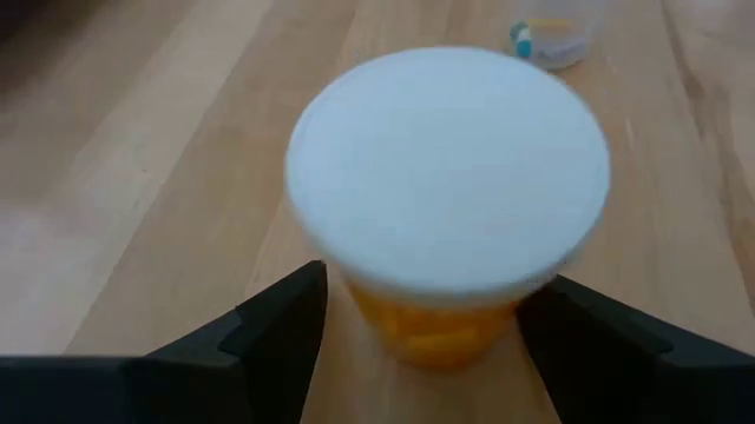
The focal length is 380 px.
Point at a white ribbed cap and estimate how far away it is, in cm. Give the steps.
Pixel: (450, 166)
Opposite edges: (287, 177), (609, 177)
Size in pixels = 609 − 287 = 322 px
Actual size ≈ 4.1 cm
Depth = focal length × actual size / size in pixels = 380 × 4.1 / 322 = 4.8 cm
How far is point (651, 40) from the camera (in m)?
0.15
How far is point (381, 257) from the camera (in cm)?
4.3
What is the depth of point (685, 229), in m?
0.11
